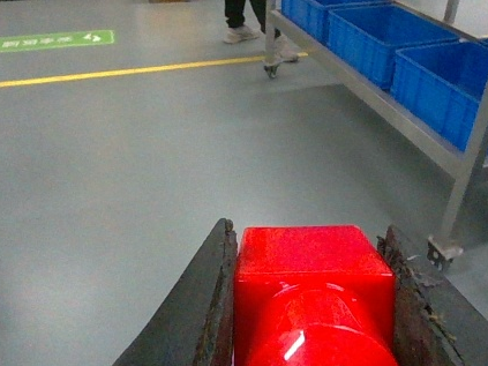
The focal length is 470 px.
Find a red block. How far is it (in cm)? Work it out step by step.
Location: (313, 285)
Opposite edges: (234, 315), (392, 315)
Size in the image = 392 - 234 = 158 px
Physical size ≈ 3.0 cm
Distance from the camera = focal length × physical size / size in the image = 470 × 3.0 / 158 = 8.9 cm
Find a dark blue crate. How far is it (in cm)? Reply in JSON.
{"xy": [366, 35], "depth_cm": 164.0}
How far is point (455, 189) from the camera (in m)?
1.276
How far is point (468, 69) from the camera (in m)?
1.642
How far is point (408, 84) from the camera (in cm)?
146.5
